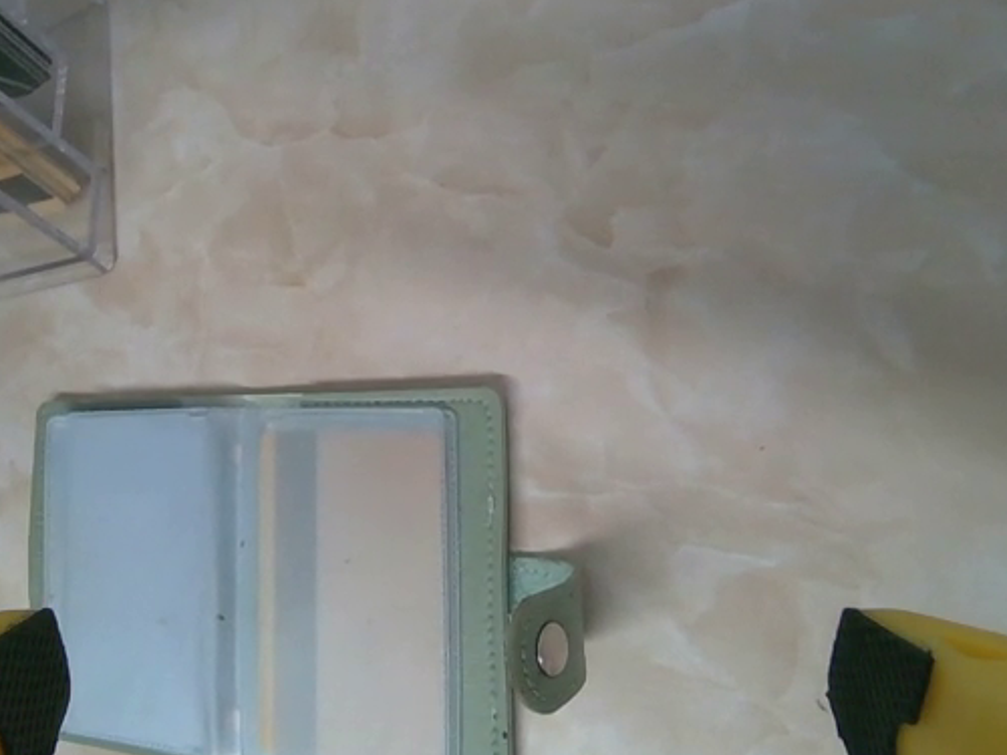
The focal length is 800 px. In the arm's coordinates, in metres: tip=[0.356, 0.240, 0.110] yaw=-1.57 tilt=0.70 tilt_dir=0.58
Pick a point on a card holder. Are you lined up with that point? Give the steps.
Card holder: pixel (286, 588)
Spot straight below the gripper: (625, 551)
Offset right in the image ≈ -0.089 m
Offset up in the image ≈ -0.014 m
Image right, in the arm's axes = (cos(yaw), sin(yaw)) = (cos(-1.57), sin(-1.57)) = (0.001, -1.000)
Image up, in the arm's axes = (-sin(yaw), cos(yaw)) = (1.000, 0.001)
Move = offset right * image right + offset up * image up = -0.089 * (0.001, -1.000) + (-0.014) * (1.000, 0.001) = (-0.014, 0.089) m
Goal = tip + move = (0.356, 0.240) + (-0.014, 0.089) = (0.342, 0.329) m
Length of the move = sqrt((-0.014)^2 + 0.089^2) = 0.090 m
Lined up (within 0.02 m)? 0.090 >= 0.02, so no
